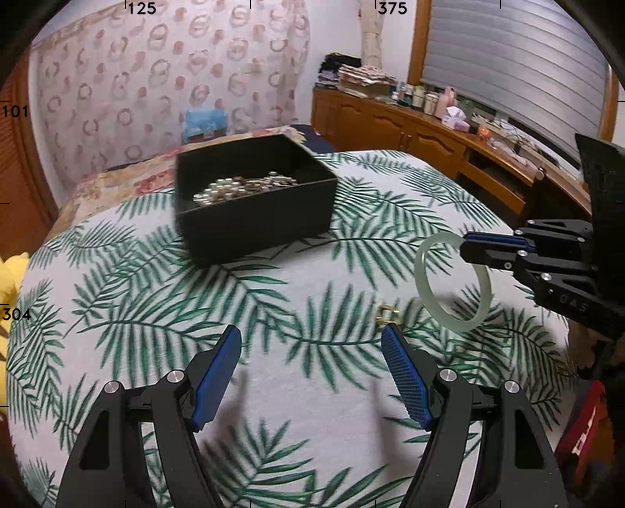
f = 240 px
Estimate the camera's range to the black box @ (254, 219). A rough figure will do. Somewhere near 7 inches.
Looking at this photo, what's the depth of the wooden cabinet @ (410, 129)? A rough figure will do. Around 46 inches.
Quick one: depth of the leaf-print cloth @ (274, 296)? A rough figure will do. About 7 inches from the camera.
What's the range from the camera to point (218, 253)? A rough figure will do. 7 inches, roughly.
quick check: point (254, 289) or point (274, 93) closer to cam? Looks like point (254, 289).
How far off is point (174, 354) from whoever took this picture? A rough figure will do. Looks like 5 inches.
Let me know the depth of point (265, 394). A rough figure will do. It's about 5 inches away.
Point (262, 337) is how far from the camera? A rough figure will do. About 6 inches.
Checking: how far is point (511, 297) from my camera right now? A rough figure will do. It's 7 inches away.
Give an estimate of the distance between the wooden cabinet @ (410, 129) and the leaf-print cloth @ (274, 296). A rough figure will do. They're about 56 inches apart.
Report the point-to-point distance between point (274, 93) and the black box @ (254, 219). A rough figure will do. approx 81 inches
